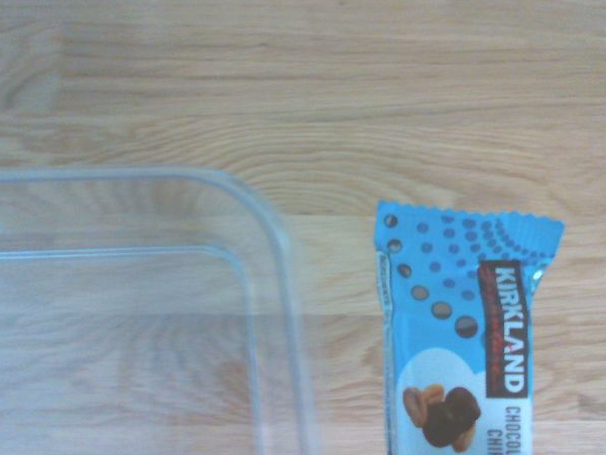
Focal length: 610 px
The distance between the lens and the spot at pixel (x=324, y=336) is 28 centimeters.
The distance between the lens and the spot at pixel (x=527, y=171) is 31 centimeters.
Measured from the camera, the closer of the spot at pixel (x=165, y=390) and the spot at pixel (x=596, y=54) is the spot at pixel (x=165, y=390).
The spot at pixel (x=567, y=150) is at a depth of 31 centimeters.
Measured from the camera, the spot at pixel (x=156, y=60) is 30 centimeters away.
